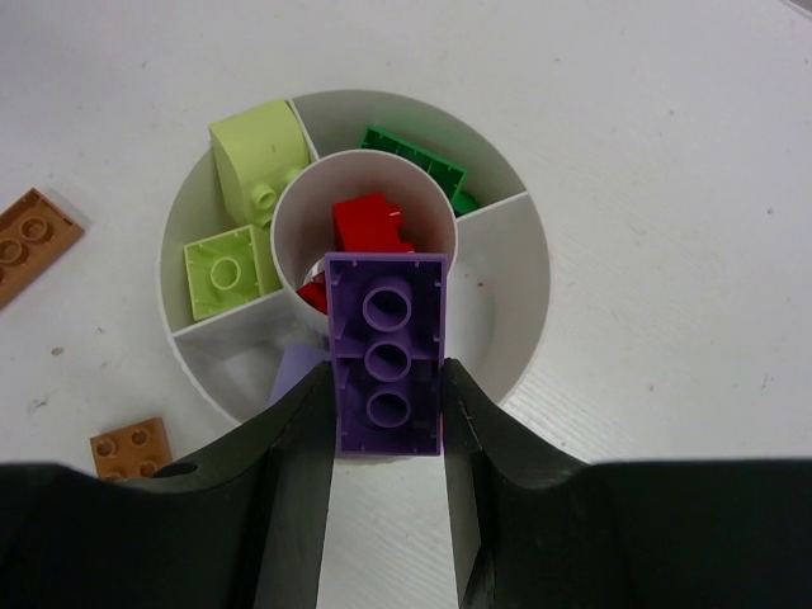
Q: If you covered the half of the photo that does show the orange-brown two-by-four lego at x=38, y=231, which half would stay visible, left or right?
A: Right
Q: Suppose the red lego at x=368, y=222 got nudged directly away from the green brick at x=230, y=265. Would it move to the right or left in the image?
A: Right
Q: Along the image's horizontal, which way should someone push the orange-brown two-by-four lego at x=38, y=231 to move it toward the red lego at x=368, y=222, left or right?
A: Right
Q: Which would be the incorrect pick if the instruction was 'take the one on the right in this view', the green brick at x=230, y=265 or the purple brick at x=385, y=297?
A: The green brick
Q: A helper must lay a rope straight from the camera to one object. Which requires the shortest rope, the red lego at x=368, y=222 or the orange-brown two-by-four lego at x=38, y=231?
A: The red lego
